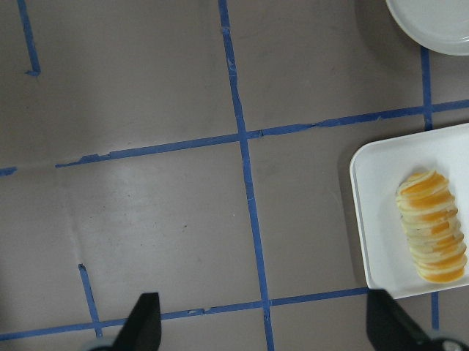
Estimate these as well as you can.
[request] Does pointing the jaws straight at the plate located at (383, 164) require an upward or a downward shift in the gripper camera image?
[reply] Up
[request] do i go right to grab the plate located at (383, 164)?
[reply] Yes
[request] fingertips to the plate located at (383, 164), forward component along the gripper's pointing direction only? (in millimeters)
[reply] 290 mm
